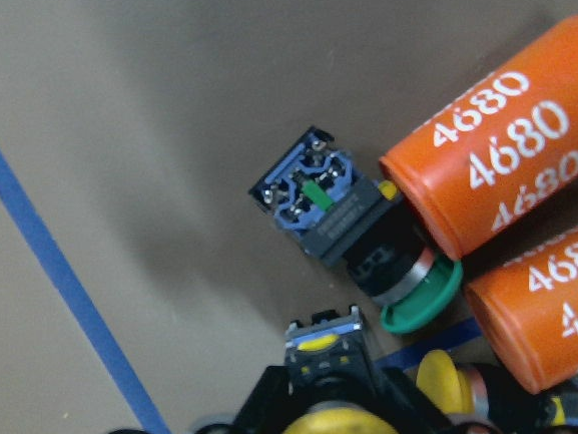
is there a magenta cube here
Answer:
No
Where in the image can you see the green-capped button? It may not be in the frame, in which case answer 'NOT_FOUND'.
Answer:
(359, 233)
